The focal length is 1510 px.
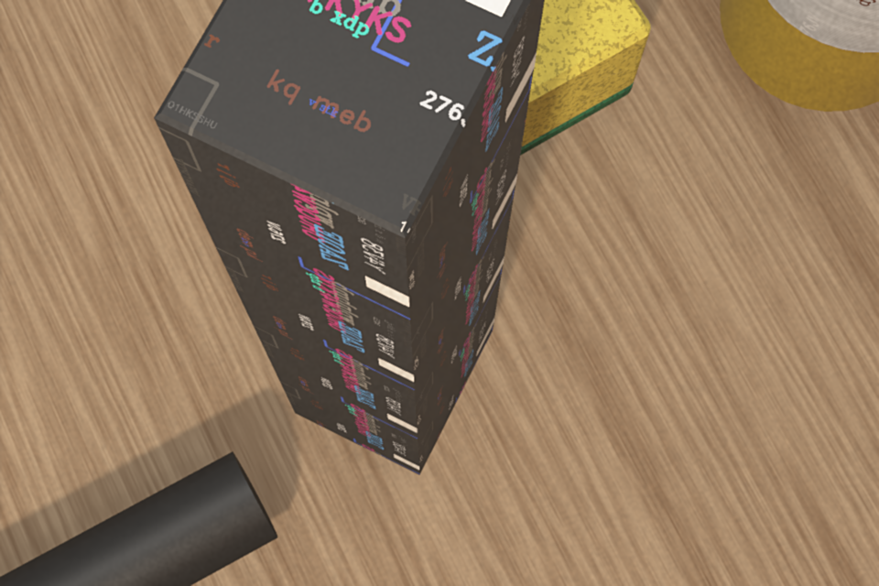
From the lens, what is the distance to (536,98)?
1.252 feet

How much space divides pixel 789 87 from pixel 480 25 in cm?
23.3

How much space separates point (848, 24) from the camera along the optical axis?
1.220ft

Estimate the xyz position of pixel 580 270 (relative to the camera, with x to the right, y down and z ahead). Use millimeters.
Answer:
(38, -6, 410)

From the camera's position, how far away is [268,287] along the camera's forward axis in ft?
0.864

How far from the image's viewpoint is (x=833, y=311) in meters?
0.408

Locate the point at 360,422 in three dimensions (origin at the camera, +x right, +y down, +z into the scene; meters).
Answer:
(-0.019, 0.031, 0.359)

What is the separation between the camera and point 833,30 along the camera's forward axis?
0.377 m

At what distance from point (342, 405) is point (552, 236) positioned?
3.71 inches

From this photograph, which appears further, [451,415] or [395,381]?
[451,415]

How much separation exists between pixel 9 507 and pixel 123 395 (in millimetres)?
41

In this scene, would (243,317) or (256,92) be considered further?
(243,317)

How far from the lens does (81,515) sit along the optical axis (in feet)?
1.288

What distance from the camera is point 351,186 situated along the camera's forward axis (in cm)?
19.5

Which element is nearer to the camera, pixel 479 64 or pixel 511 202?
pixel 479 64

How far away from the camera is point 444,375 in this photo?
333 millimetres

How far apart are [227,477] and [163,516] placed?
0.018 metres
